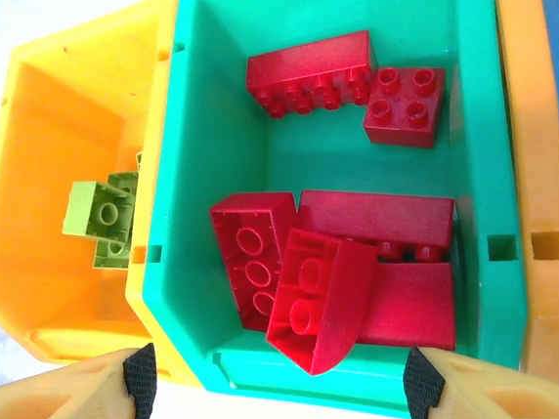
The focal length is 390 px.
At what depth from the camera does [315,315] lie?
0.456 feet

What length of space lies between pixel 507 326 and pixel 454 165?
79 mm

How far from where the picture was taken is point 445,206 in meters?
0.148

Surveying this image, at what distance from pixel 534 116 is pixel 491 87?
15 millimetres

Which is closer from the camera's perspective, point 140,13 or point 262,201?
point 262,201

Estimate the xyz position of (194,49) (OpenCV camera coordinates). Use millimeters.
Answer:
(-36, -68, 165)

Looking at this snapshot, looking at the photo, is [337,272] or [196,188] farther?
[196,188]

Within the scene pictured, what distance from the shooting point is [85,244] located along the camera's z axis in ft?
0.807

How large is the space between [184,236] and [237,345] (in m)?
0.052

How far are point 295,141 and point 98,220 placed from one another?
0.121 m

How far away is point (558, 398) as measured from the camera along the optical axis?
6.5 centimetres

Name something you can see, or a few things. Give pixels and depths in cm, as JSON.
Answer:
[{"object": "green container", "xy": [218, 100], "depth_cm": 17.8}]

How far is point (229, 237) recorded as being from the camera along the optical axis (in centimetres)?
16.7

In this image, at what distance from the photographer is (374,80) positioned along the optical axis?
0.613 feet

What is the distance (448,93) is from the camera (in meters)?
0.184

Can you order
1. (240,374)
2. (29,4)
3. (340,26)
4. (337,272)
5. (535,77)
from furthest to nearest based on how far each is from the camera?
(29,4) > (340,26) > (240,374) > (337,272) > (535,77)

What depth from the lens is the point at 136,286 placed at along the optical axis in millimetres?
143

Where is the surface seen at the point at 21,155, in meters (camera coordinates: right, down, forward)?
(-0.146, -0.030, 0.215)
